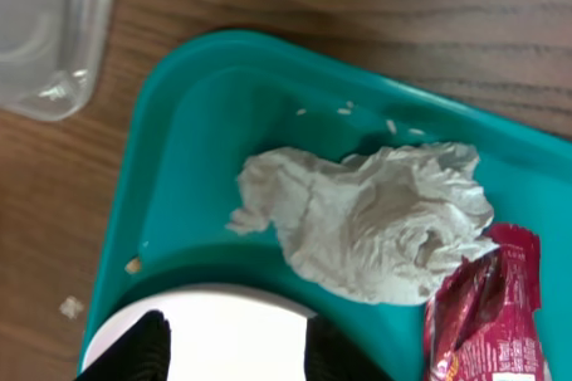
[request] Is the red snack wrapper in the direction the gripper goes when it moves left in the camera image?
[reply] No.
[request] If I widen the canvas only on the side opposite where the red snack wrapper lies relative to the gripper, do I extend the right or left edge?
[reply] Left.
